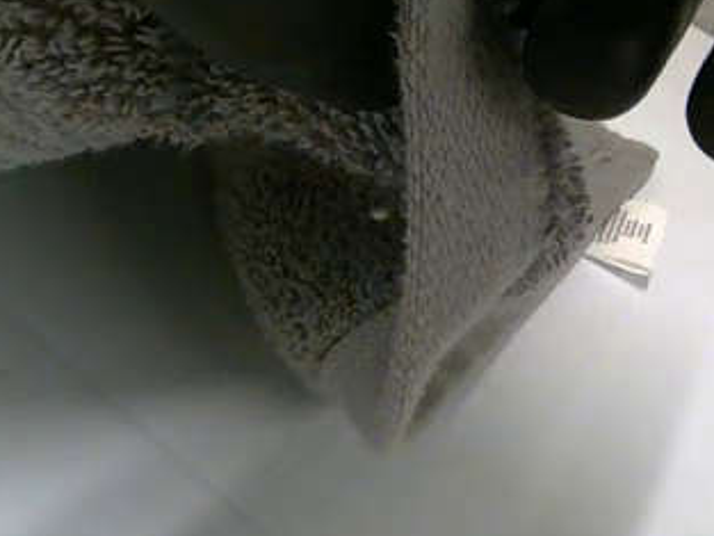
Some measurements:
camera to the small white label @ (626,233) longer than camera to point (133,252)?
Answer: Yes
At what distance from the camera does point (587,393) appear in mm? A rough figure will do.
Answer: 238 millimetres
Depth of point (21,306) from the viewer in mm? A rough figure will do.
Answer: 189 millimetres
Q: distance between point (112,368) and the small white label @ (626,233) in mm? A rough figure will do.
Answer: 192 millimetres
Quick one: point (112,368) or point (99,206), which is farther out from the camera?
Answer: Point (99,206)
What distance is point (518,470) from the camera at in mm? A rough figure will do.
Answer: 208 millimetres
How far does point (398,457) lie from the point of view of this shot in mm? A rough figure will do.
Answer: 197 millimetres
